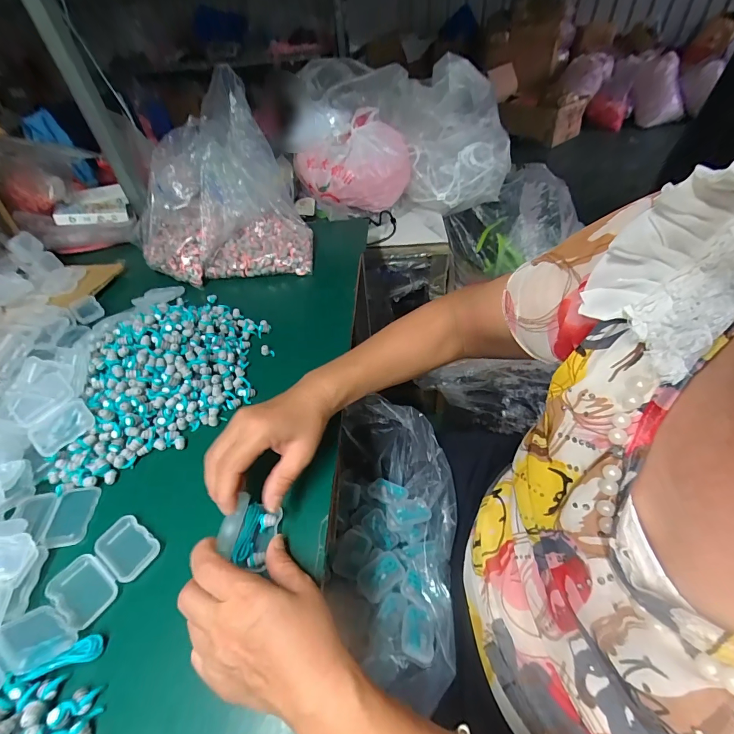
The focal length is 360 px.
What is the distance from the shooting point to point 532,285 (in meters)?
0.302

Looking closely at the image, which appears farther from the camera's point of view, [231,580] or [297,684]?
[231,580]

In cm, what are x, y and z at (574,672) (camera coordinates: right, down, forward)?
(13.1, 19.3, 22.9)

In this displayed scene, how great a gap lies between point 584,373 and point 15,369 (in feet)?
2.121

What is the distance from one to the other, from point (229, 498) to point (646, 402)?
290mm

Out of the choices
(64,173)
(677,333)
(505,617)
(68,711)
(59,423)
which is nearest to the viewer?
(677,333)

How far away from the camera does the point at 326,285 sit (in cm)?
62.7

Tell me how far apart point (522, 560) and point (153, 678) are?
29.1cm

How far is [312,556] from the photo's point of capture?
1.012ft

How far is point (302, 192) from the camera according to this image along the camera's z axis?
33.42 inches

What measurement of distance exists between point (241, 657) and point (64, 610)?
0.171 metres

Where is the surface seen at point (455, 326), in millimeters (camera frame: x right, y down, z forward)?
(94, -43, 387)

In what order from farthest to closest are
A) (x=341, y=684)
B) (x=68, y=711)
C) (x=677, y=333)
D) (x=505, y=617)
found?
(x=505, y=617) → (x=68, y=711) → (x=341, y=684) → (x=677, y=333)

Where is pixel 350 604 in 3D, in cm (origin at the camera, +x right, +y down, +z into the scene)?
(-2.1, 29.6, 45.2)

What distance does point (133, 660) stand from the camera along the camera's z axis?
10.70 inches

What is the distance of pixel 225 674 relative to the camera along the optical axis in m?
0.233

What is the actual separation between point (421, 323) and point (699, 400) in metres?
0.242

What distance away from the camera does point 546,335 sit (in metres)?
0.293

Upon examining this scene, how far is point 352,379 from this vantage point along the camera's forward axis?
359mm

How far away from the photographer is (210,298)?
1.939 feet

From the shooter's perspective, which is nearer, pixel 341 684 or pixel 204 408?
pixel 341 684

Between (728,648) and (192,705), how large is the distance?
0.313 meters

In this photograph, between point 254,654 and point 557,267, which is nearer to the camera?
point 254,654
